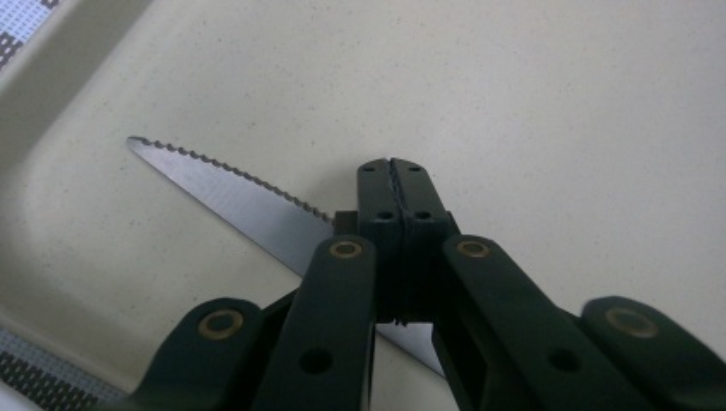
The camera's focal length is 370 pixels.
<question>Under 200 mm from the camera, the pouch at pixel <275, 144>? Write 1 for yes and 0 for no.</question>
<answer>I can't find the pouch in this picture.</answer>
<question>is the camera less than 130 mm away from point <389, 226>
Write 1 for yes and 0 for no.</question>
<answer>1</answer>
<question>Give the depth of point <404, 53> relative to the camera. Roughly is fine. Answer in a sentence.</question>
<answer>It's 116 mm away.</answer>
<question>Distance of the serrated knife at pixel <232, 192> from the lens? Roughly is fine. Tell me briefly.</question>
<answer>Close to 104 mm.</answer>
